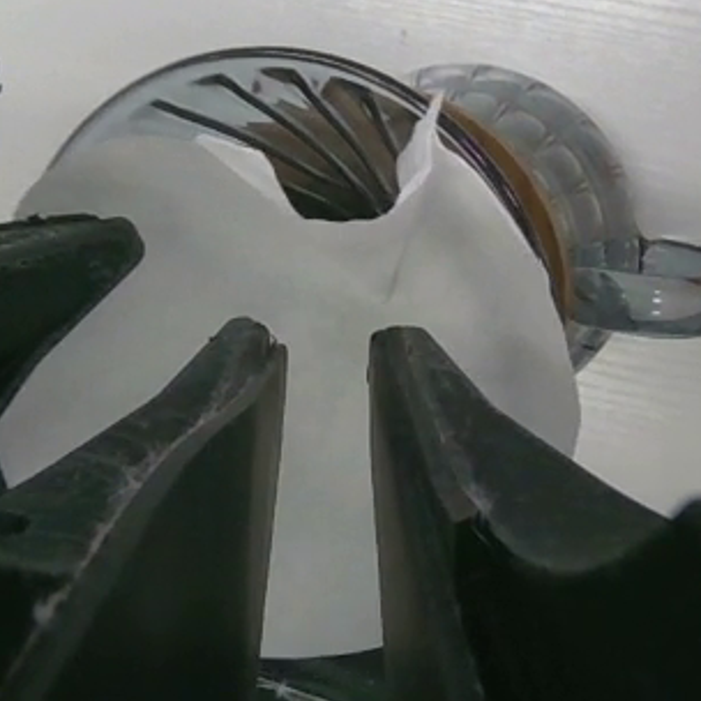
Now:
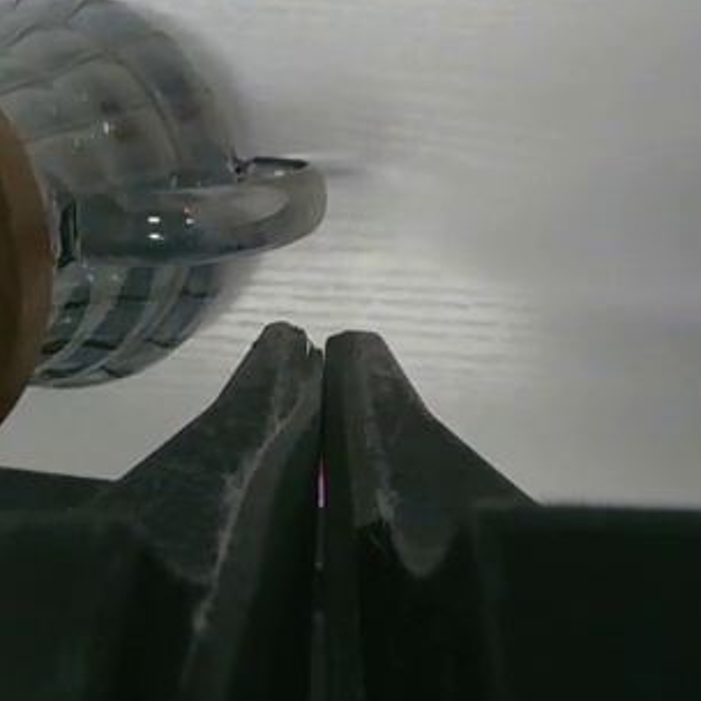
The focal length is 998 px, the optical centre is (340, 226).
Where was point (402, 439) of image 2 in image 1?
on the gripper
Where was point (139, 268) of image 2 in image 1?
[587, 328]
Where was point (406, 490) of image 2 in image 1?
on the gripper
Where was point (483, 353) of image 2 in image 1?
out of view
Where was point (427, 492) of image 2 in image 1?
on the gripper
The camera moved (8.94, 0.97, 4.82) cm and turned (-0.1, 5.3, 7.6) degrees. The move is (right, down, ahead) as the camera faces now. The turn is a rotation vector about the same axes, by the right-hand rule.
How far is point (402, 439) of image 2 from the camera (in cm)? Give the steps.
Same point in image 1: it moves with the camera, so can't triangulate
Depth ≈ 9.8 cm
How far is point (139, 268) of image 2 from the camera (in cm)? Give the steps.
Same point in image 1: (587, 328)
Lens distortion: small
Without the rotation = (587, 328) rotated by (0.1, -5.3, -7.6) degrees = (502, 297)
Shift in x = 502 - 139 = 363 px
Pixels from centre = 502 - 340 = 162 px
Depth = (focal length * move right - pixels from centre * move ahead) / shift = (998 * 8.94 - 162 * 4.82) / 363 = (8922.12 - 780.84) / 363 = 8141.28 / 363 = 22.4 cm
